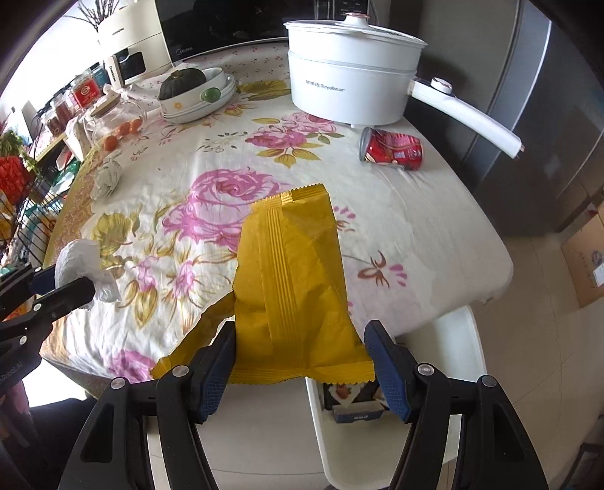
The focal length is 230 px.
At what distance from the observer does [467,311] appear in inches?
9.55

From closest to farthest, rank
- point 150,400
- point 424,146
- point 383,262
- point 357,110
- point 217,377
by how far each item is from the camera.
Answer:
point 150,400
point 217,377
point 383,262
point 357,110
point 424,146

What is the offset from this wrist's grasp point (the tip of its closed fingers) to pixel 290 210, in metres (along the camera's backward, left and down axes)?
(-0.008, 0.009, -0.070)

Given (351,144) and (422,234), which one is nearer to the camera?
(422,234)

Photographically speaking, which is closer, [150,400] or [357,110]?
[150,400]

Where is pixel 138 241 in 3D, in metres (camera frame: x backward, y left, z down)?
(-0.249, 0.217, -0.031)

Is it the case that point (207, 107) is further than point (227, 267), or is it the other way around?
point (207, 107)

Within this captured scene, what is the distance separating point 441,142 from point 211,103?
50.4 cm

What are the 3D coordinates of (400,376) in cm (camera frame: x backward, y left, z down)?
(-7.0, -3.4, 4.0)

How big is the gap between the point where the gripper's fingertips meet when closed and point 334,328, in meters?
0.03

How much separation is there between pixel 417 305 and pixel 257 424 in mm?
429

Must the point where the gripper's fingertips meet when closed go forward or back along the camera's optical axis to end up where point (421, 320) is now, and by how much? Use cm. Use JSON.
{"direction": "forward", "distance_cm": 6.6}

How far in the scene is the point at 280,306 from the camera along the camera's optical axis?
0.344 feet

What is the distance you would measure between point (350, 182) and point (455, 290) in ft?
0.58

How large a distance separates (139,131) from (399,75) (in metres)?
0.55

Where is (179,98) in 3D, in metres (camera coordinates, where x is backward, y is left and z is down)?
(-0.302, 0.231, -0.309)

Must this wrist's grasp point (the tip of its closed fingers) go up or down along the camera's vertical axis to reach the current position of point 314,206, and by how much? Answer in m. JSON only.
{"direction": "up", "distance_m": 0.074}

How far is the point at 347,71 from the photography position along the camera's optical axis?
0.23 metres

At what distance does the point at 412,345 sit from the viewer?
1.296 ft

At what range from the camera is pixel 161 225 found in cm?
25.8

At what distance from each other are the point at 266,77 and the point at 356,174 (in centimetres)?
41.5

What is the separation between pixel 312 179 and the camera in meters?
0.28

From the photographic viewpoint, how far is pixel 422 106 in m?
0.45

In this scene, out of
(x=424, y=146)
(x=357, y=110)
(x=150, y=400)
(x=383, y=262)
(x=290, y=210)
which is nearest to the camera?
(x=150, y=400)

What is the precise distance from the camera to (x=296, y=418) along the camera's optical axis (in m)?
0.42

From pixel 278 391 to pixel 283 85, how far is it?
2.253 ft

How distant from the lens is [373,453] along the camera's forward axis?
0.37 metres
